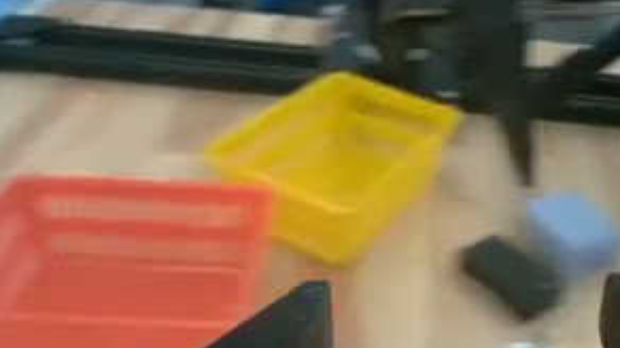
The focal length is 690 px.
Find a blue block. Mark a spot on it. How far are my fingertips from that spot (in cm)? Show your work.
Where the fingertips would meet: at (476, 302), depth ≈ 11.0 cm
Blue block: at (574, 232), depth ≈ 44.3 cm
Forward = object depth − fingertip depth = 44.3 − 11.0 = 33.3 cm
Right of the fingertips ≈ 9.4 cm
Down from the fingertips ≈ 1.3 cm
Total distance = √(forward² + right² + down²) = √(33.3² + 9.4² + 1.3²) = 34.6 cm
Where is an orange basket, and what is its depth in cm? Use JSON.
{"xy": [98, 279], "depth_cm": 40.7}
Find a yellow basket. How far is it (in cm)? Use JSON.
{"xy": [345, 145], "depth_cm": 54.7}
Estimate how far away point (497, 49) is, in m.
0.29
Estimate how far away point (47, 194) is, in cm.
39.9
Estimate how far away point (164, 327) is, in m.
0.32
